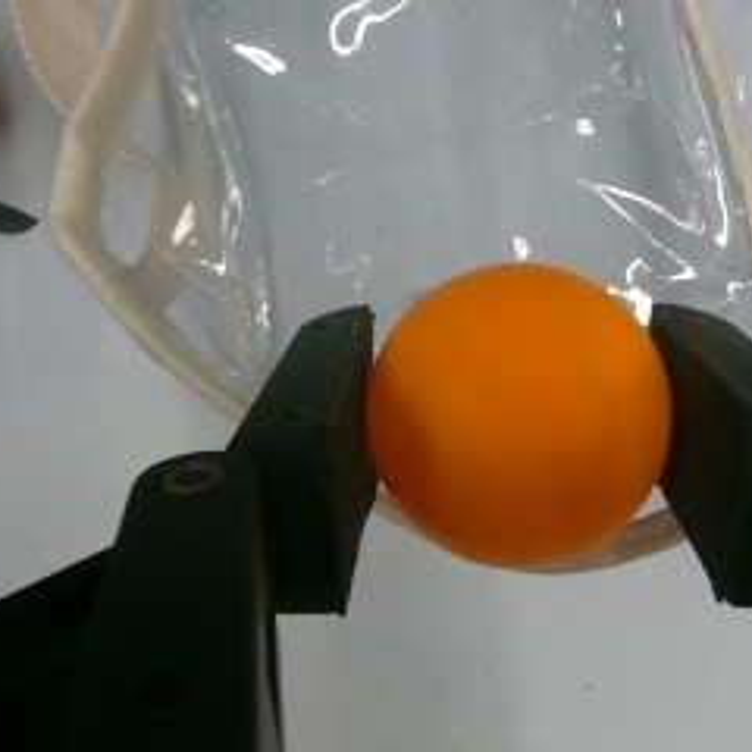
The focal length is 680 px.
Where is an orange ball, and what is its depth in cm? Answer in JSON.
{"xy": [515, 393], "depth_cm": 8.8}
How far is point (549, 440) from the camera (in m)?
0.087
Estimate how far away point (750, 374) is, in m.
0.085
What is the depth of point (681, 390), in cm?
9.6
